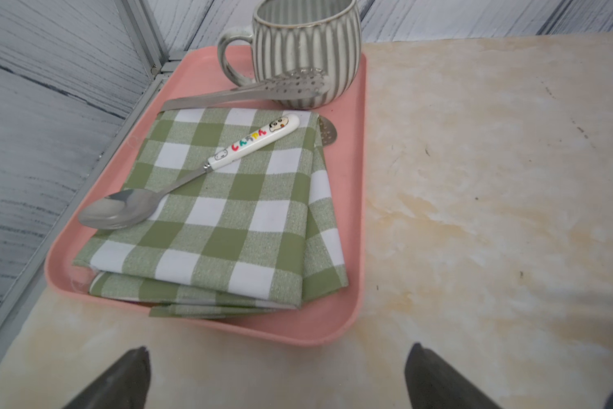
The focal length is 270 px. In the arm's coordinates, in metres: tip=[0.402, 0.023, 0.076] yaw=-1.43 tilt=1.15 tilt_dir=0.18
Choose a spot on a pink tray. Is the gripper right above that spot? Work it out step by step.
Pink tray: pixel (314, 325)
Going straight down, the gripper lands at: (281, 384)
Offset right in the picture ≈ 0.020 m
Offset up in the picture ≈ 0.025 m
Picture right, in the arm's axes = (cos(yaw), sin(yaw)) = (cos(-1.43), sin(-1.43)) = (0.140, -0.990)
Picture up, in the arm's axes = (-sin(yaw), cos(yaw)) = (0.990, 0.140)
Move = offset right * picture right + offset up * picture up = 0.020 * (0.140, -0.990) + 0.025 * (0.990, 0.140) = (0.028, -0.016) m
Target = tip + move = (0.402, 0.023) + (0.028, -0.016) = (0.430, 0.007) m
Length of the move = sqrt(0.028^2 + (-0.016)^2) = 0.032 m
Lined up (within 0.02 m)? 0.032 >= 0.02, so no
